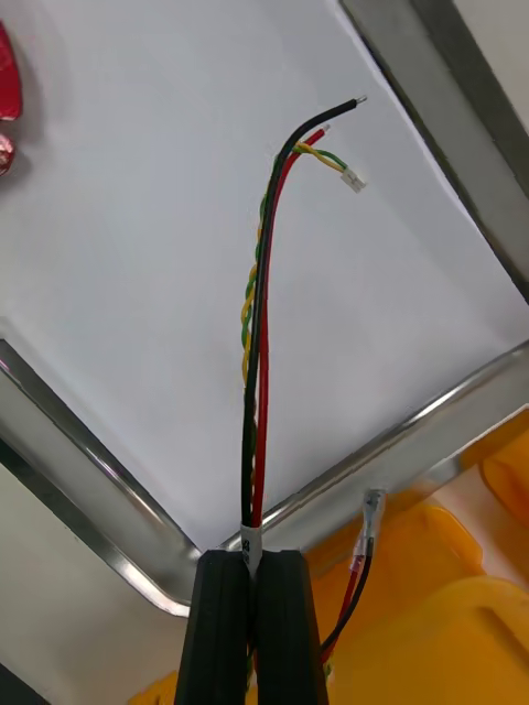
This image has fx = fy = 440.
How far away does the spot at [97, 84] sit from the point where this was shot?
18.4 centimeters
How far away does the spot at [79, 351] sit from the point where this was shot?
21.4 centimeters
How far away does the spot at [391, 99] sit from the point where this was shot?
18.6 centimeters
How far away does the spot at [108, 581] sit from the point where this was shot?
25.2 centimeters
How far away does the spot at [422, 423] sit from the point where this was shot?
21.8 centimeters
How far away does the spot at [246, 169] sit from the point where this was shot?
19.3 centimeters
